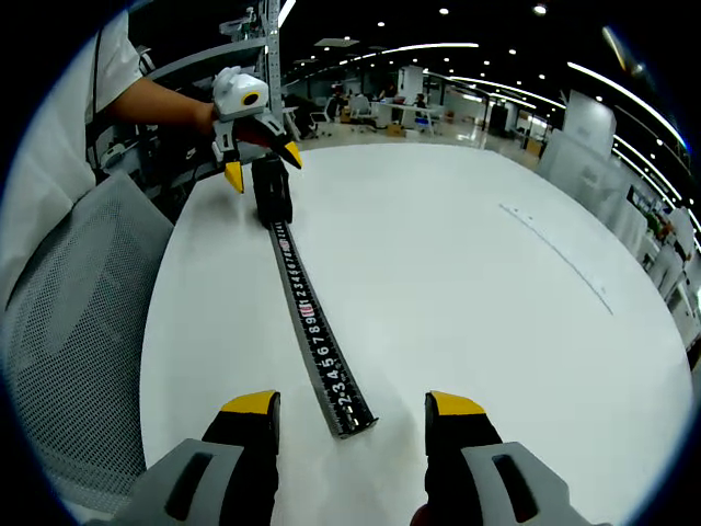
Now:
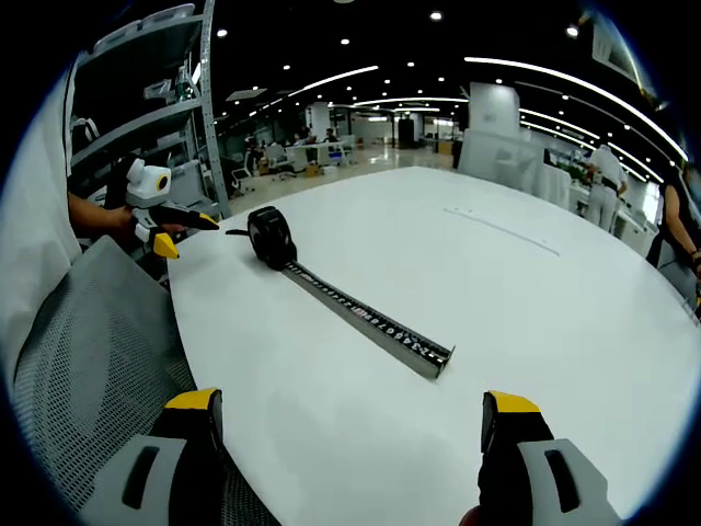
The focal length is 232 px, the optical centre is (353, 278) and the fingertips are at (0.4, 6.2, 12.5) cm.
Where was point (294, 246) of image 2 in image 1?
[290, 204]
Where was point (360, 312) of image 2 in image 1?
[307, 311]
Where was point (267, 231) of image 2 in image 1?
[262, 184]
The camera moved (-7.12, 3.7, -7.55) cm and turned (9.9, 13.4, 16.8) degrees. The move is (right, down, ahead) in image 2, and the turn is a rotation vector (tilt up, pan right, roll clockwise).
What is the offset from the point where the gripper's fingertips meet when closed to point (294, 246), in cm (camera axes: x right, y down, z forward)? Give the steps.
Match in image 1: (290, 204)
Lens distortion: small
With the camera's turn undone = (290, 204) rotated by (-9.9, -13.4, -16.8) degrees = (216, 271)
Parallax in x = 216 - 294 = -78 px
Pixels from centre = 216 - 353 = -137 px
Depth = (focal length * move right - pixels from centre * move ahead) / parallax = (232 * (-7.12) - (-137) * (-7.55)) / (-78) = (-1651.84 - 1034.35) / (-78) = -2686.19 / (-78) = 34.4 cm
Right of the camera ~ -9.1 cm
Down from the camera ~ -4.9 cm
Offset = (right, down, depth) - fingertips = (-9.1, -4.9, 34.4) - (0.4, 6.2, 12.5) = (-9.5, -11.1, 21.9) cm
Is that point where the fingertips would close? no
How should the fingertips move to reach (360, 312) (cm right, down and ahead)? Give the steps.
Match in image 1: (307, 311)
Lens distortion: small
With the camera's turn undone = (307, 311) rotated by (-9.9, -13.4, -16.8) degrees = (263, 379)
Parallax in x = 263 - 360 = -97 px
Pixels from centre = 263 - 353 = -90 px
Depth = (focal length * move right - pixels from centre * move ahead) / parallax = (232 * (-7.12) - (-90) * (-7.55)) / (-97) = (-1651.84 - 679.5) / (-97) = -2331.34 / (-97) = 24.0 cm
Right of the camera = (x - centre x) * depth / focal length = (360 - 353) * 24.0 / 232 = 0.7 cm
Down from the camera = (y - centre y) * depth / focal length = (312 - 278) * 24.0 / 232 = 3.5 cm
Offset = (right, down, depth) - fingertips = (0.7, 3.5, 24.0) - (0.4, 6.2, 12.5) = (0.3, -2.7, 11.5) cm
Is that point where the fingertips would close? no
